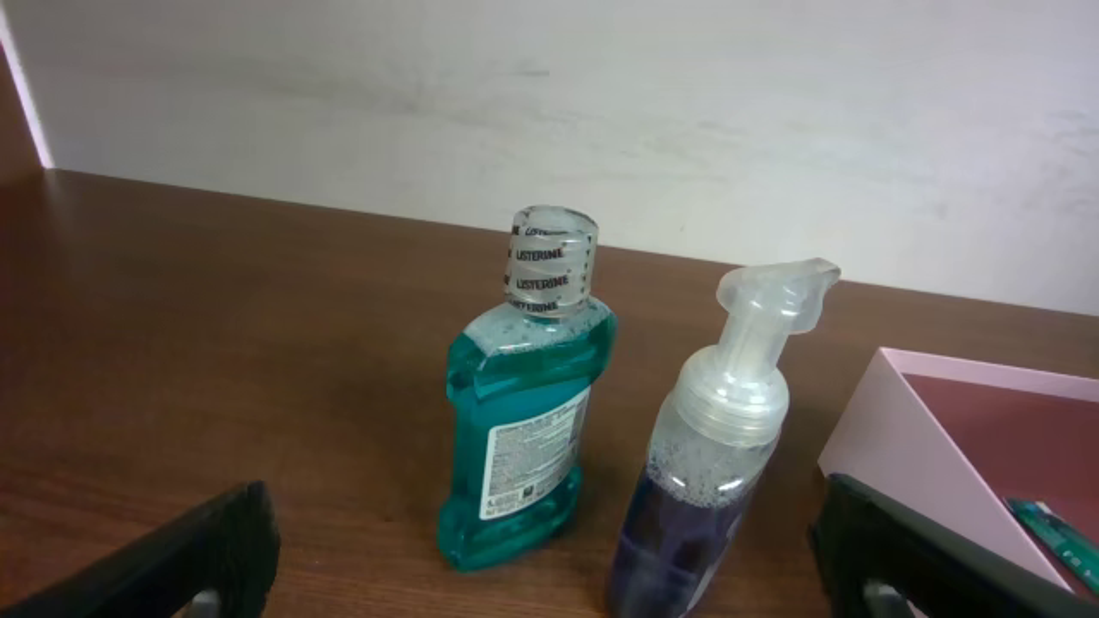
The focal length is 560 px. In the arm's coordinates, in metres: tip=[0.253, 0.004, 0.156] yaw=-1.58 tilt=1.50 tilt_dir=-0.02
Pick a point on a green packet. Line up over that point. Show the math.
Green packet: at (1074, 550)
Going straight down, the gripper lands: below the picture
Offset right in the picture ≈ 0.322 m
Offset up in the picture ≈ 0.141 m
Picture right, in the arm's axes = (cos(yaw), sin(yaw)) = (cos(-1.58), sin(-1.58)) = (-0.009, -1.000)
Picture up, in the arm's axes = (-sin(yaw), cos(yaw)) = (1.000, -0.009)
Move = offset right × picture right + offset up × picture up = 0.322 × (-0.009, -1.000) + 0.141 × (1.000, -0.009) = (0.138, -0.323) m
New position = tip + move = (0.253, 0.004) + (0.138, -0.323) = (0.391, -0.319) m
Length of the move = √(0.138² + (-0.323)²) = 0.351 m
Already lined up (within 0.02 m)? 0.351 ≥ 0.02, so no
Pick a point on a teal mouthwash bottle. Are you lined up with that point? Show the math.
Teal mouthwash bottle: at (528, 357)
Going straight down, the gripper lands: below the picture
Offset right in the picture ≈ -0.003 m
Offset up in the picture ≈ 0.103 m
Picture right, in the arm's axes = (cos(yaw), sin(yaw)) = (cos(-1.58), sin(-1.58)) = (-0.009, -1.000)
Picture up, in the arm's axes = (-sin(yaw), cos(yaw)) = (1.000, -0.009)
Move = offset right × picture right + offset up × picture up = -0.003 × (-0.009, -1.000) + 0.103 × (1.000, -0.009) = (0.103, 0.002) m
New position = tip + move = (0.253, 0.004) + (0.103, 0.002) = (0.356, 0.006) m
Length of the move = √(0.103² + 0.002²) = 0.103 m
Lined up (within 0.02 m)? 0.103 ≥ 0.02, so no
